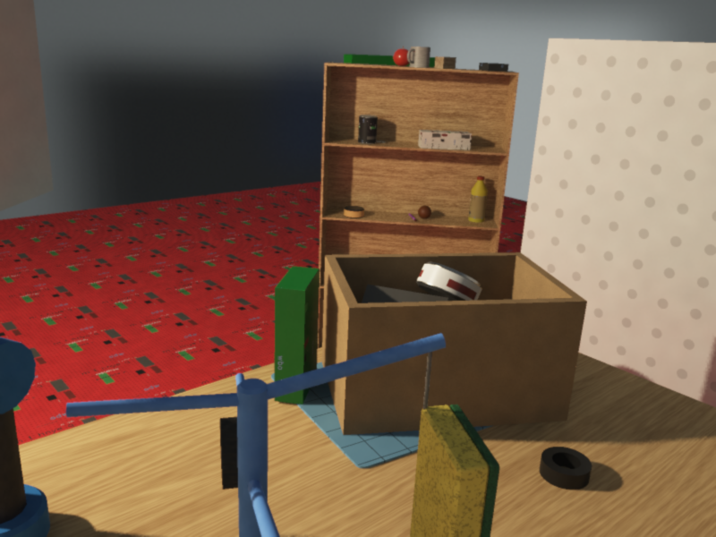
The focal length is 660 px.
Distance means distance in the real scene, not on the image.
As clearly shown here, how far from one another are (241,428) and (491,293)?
0.662 m

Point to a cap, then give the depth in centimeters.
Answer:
[229,452], 50.6 centimeters

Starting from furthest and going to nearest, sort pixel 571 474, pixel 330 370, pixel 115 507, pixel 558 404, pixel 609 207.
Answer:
pixel 609 207 → pixel 558 404 → pixel 571 474 → pixel 115 507 → pixel 330 370

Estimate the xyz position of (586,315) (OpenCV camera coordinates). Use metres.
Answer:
(0.448, 0.092, 1.288)

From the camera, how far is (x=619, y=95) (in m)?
1.159

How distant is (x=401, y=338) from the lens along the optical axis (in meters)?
0.784

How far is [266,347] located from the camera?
2922 mm

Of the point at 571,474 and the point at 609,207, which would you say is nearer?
the point at 571,474

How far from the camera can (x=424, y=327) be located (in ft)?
2.575

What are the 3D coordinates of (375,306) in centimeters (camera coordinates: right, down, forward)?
(2.0, 4.4, 76.6)

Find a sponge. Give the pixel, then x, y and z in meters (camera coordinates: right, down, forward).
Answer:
(452,477), at (0.055, 0.122, 0.383)

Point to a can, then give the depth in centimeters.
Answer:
(447, 283), 85.9 centimeters

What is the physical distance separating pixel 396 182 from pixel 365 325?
6.827 feet

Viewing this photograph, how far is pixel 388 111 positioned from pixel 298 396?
2.019m

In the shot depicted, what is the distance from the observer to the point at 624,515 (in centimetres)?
70.0

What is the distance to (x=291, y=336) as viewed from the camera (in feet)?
2.781

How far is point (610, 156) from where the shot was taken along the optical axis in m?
1.192

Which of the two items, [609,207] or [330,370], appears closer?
[330,370]

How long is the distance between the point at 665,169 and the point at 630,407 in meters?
0.442

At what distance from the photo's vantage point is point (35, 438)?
2195 mm
